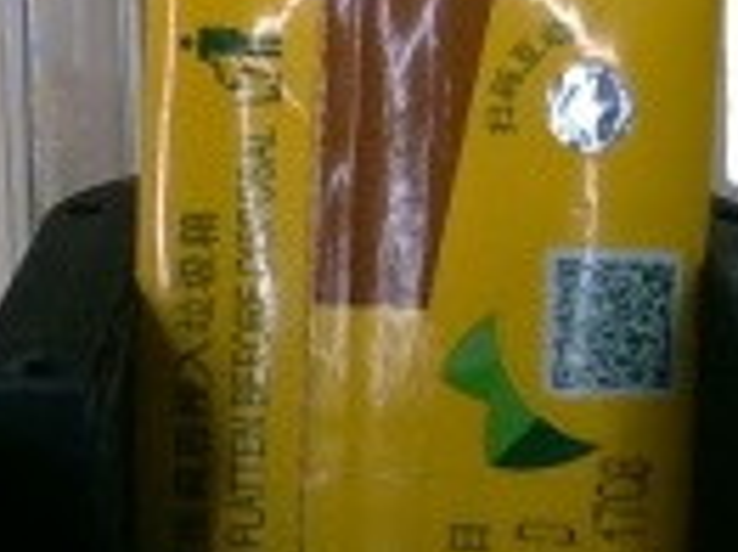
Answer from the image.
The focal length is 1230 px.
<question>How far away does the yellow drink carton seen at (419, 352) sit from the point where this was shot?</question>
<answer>Approximately 7.1 cm.</answer>
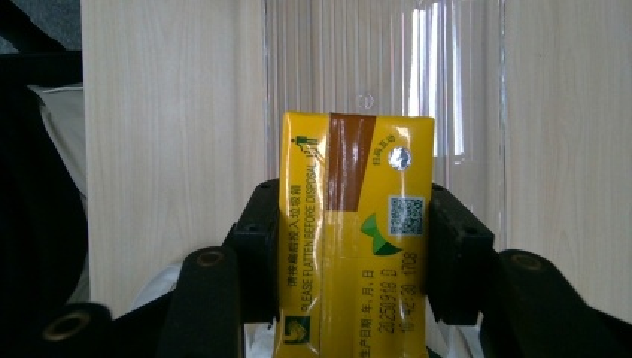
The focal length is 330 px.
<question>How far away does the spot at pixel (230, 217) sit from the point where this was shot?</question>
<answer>Approximately 27.6 cm.</answer>
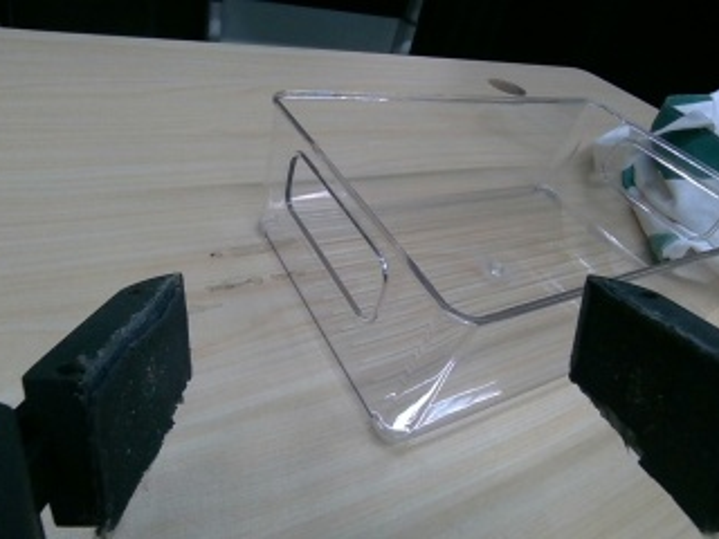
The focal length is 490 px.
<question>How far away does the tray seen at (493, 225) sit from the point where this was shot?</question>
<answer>Approximately 34.7 cm.</answer>
